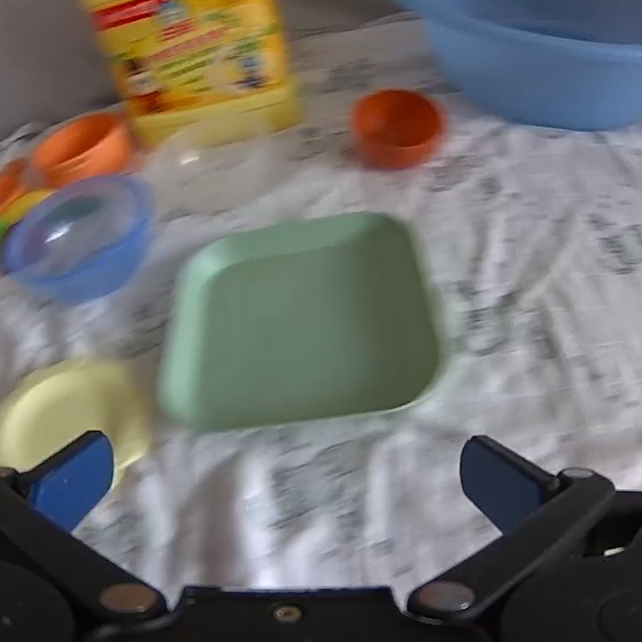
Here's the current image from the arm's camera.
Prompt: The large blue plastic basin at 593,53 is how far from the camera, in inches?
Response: 10.5 inches

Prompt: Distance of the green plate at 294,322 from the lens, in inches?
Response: 11.7 inches

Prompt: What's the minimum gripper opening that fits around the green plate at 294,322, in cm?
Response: 14.6 centimeters

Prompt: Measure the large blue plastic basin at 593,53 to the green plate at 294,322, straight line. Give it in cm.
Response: 25.0 centimeters

